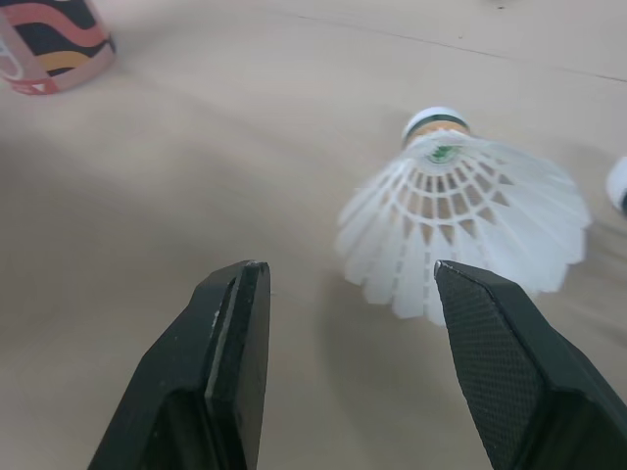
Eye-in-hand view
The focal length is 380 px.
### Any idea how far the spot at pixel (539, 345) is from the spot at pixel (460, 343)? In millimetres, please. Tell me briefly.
Straight-line distance, the spot at pixel (539, 345) to the spot at pixel (460, 343): 24 mm.

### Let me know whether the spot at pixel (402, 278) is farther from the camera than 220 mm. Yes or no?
no

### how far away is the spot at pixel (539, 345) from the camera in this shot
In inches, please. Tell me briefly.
From where the picture was taken, the spot at pixel (539, 345) is about 2.5 in away.

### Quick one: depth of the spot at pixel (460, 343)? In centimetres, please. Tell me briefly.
The spot at pixel (460, 343) has a depth from the camera of 8.6 cm.

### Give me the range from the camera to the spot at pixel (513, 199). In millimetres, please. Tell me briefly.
The spot at pixel (513, 199) appears at a camera distance of 149 mm.

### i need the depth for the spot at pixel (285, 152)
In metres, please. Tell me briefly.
Looking through the camera, the spot at pixel (285, 152) is about 0.190 m away.

